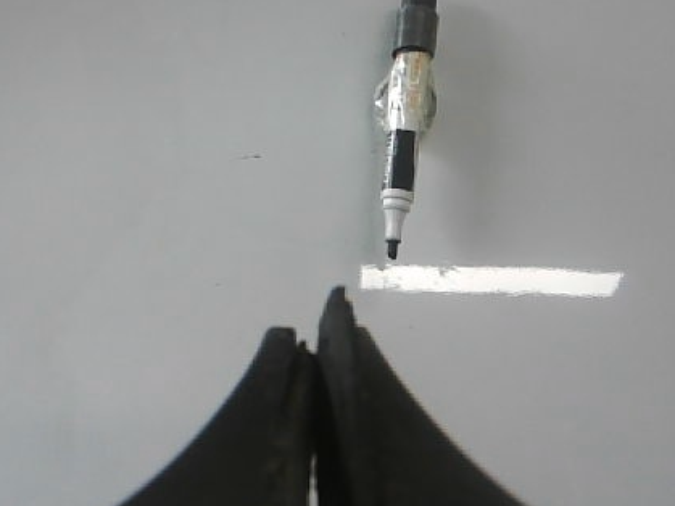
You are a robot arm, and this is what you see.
Q1. is the marker @ x=403, y=111 closer than 80cm to the camera
Reply YES or NO.
A1. YES

Q2. I want to know how far the marker @ x=403, y=111 is from the spot at pixel x=503, y=476.
A2. 16.8cm

Q3. Between the spot at pixel x=661, y=245 and the spot at pixel x=41, y=33, what's the distance?
A3. 31.6cm

Q4. Need depth of the spot at pixel x=661, y=245 from the camera.
A4. 37.7cm

Q5. Distance of the spot at pixel x=503, y=476 from the lens?
A5. 36.0cm

Q6. How far does the camera sit from the spot at pixel x=157, y=113?
A6. 37.8cm

Q7. How far is the spot at pixel x=157, y=113 located from the spot at pixel x=566, y=500?
A7. 25.8cm

Q8. What depth would a depth sensor at the camera report for the spot at pixel x=41, y=33?
A8. 38.2cm

